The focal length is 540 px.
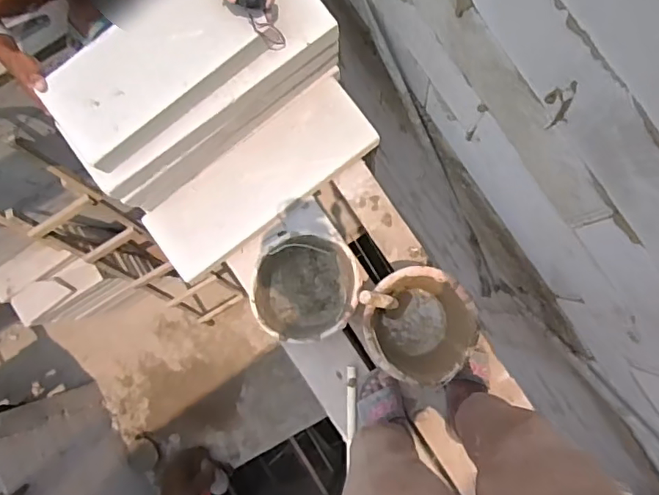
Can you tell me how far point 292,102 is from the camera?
1.352 meters

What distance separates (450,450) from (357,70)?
4.481 ft

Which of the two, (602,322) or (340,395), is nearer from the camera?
(602,322)

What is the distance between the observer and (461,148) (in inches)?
52.04

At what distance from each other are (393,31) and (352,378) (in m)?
0.863

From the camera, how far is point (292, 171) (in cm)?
136.3

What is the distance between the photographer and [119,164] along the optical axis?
1.123m

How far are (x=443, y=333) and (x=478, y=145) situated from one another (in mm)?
470

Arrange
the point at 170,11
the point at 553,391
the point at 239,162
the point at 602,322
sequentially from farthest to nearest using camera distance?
the point at 553,391
the point at 239,162
the point at 602,322
the point at 170,11

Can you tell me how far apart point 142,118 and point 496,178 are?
775 millimetres

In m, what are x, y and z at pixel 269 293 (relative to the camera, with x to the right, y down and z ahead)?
(-0.146, 0.112, 1.309)

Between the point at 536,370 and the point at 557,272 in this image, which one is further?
the point at 536,370

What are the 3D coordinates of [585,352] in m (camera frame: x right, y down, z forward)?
(0.674, 0.277, 1.407)

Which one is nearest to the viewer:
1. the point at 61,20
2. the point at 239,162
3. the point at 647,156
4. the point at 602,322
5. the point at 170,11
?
the point at 647,156

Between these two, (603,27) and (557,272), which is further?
(557,272)

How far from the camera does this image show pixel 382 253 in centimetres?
139.8

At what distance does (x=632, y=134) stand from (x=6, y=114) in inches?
99.47

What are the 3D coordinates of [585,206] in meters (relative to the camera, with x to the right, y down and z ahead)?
(0.421, -0.067, 0.878)

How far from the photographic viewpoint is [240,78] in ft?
3.673

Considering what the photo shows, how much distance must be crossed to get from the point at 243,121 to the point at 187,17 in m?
0.274

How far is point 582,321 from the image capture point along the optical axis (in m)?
1.315

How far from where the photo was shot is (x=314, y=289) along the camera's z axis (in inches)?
53.12

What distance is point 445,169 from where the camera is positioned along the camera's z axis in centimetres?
159.7
